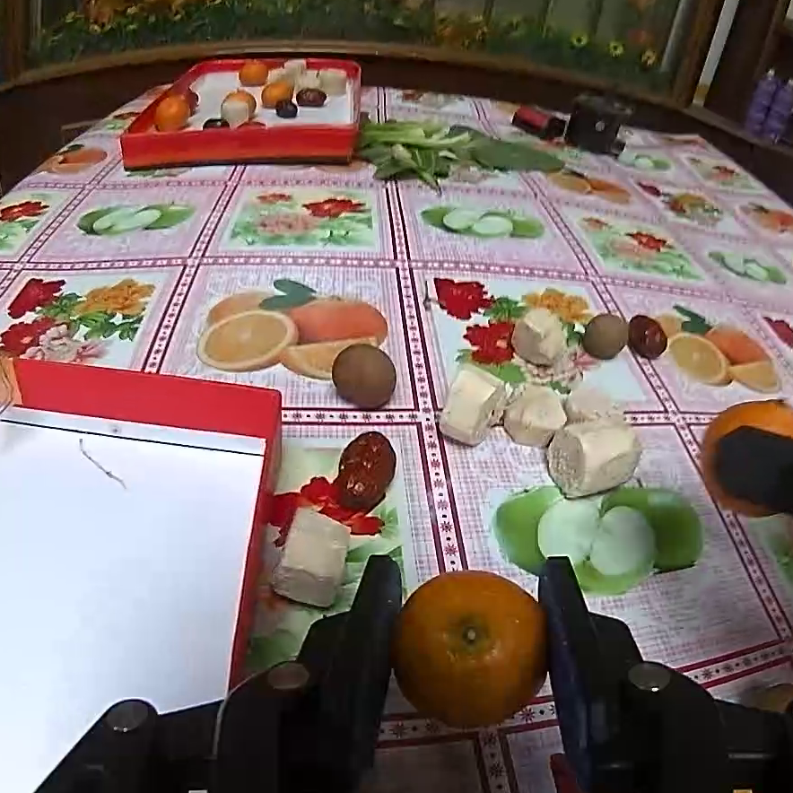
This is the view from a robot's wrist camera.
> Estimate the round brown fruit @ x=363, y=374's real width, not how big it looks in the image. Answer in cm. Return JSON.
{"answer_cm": 2.7}
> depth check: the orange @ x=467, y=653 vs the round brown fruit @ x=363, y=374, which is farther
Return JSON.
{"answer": "round brown fruit"}
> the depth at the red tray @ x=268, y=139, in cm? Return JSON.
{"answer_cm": 37.0}
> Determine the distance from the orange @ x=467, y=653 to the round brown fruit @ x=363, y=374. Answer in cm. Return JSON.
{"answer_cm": 13.7}
